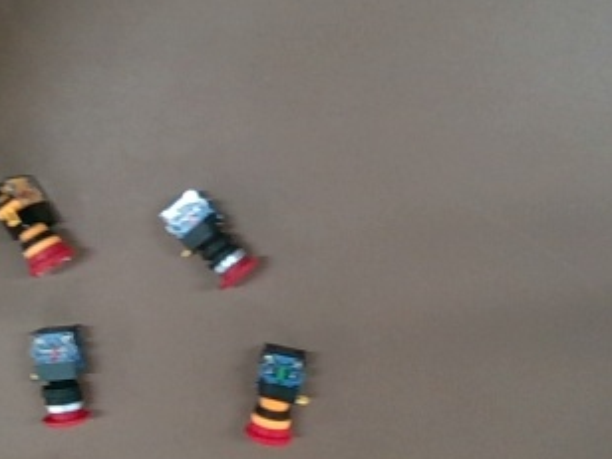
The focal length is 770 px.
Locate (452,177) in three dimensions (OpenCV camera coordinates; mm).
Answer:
(113, -40, 614)

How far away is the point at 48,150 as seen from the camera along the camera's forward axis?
1.974 feet

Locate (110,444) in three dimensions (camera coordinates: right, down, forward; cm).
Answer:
(-16.4, 17.9, 62.8)

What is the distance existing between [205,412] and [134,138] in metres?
0.230

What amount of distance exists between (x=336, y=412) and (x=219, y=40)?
0.311 m

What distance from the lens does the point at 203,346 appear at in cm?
62.1

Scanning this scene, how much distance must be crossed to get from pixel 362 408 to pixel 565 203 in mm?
229

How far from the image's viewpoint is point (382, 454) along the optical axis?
0.635 m

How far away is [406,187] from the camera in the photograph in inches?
24.14

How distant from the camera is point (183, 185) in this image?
1.994 feet

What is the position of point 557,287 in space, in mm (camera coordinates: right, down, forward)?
(199, 46, 625)

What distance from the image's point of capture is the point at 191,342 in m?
0.621

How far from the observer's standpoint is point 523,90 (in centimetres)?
60.9

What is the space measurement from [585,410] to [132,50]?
46.4 centimetres

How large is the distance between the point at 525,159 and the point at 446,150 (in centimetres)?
6.3

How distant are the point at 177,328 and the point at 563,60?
1.206ft

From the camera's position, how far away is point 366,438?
633 millimetres

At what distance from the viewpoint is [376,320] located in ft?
2.044
